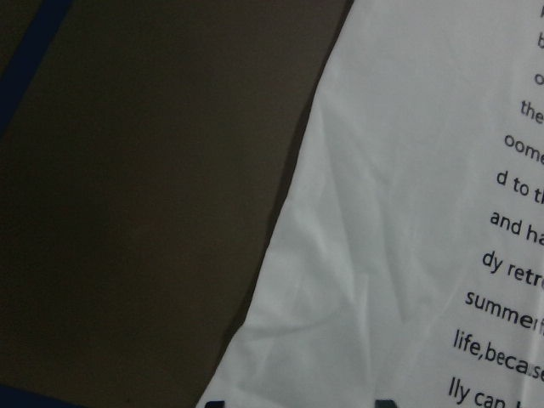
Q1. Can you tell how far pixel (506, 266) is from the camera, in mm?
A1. 218

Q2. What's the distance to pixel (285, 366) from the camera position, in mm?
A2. 181

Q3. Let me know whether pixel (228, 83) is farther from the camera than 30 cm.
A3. no

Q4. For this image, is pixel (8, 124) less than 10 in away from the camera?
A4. yes

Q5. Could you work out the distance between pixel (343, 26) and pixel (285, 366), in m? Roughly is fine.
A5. 0.17

